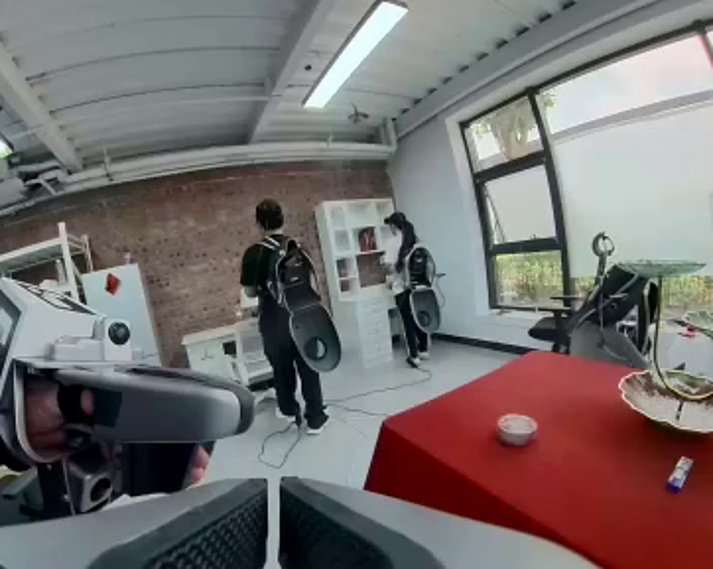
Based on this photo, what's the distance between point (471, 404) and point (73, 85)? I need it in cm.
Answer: My estimate is 311.2 centimetres.
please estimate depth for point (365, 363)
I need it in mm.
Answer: 3356 millimetres.
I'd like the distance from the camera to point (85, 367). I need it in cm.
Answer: About 11.7 centimetres from the camera.
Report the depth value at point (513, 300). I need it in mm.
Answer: It's 3535 millimetres away.
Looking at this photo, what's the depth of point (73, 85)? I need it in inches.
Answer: 57.9 inches, roughly.
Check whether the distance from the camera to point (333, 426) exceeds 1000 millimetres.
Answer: Yes.
